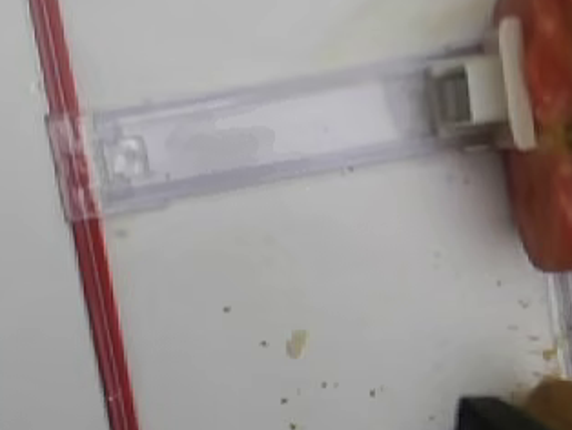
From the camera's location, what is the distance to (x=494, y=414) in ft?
0.368

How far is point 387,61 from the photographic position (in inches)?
12.60

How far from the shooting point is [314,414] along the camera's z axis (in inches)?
12.99

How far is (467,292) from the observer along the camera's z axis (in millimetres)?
330

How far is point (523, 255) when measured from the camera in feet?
1.082

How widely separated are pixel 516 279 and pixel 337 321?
0.214 feet

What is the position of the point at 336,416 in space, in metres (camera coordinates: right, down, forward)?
(0.018, 0.075, 0.331)

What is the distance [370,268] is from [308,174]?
41mm

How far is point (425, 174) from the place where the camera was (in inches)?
12.78

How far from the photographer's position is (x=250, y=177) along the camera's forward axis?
321 millimetres

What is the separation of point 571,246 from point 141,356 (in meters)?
0.151

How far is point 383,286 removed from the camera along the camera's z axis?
32.8 centimetres

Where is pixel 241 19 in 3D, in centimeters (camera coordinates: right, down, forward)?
(-1.6, -6.8, 31.5)

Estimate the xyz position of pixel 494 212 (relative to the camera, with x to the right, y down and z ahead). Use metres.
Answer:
(0.073, -0.001, 0.328)

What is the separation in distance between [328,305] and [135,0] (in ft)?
0.420

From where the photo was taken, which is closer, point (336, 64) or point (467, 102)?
point (467, 102)

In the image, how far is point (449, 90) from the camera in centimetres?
29.7

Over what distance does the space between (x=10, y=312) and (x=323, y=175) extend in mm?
125

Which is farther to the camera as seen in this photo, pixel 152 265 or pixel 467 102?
pixel 152 265

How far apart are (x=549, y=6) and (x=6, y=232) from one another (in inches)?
7.60
